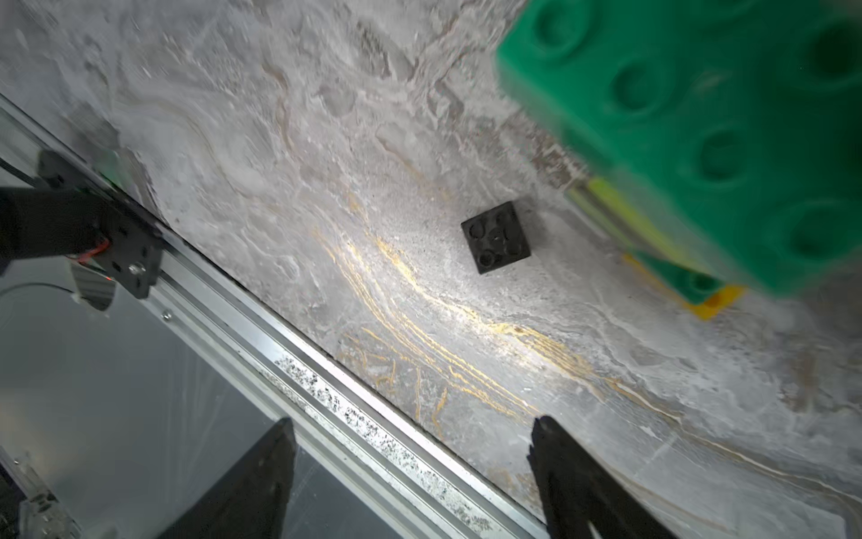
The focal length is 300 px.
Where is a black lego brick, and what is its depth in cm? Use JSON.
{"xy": [492, 231], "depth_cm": 17.9}
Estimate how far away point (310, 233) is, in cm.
23.5
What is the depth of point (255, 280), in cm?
25.9
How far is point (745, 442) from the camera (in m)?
0.16
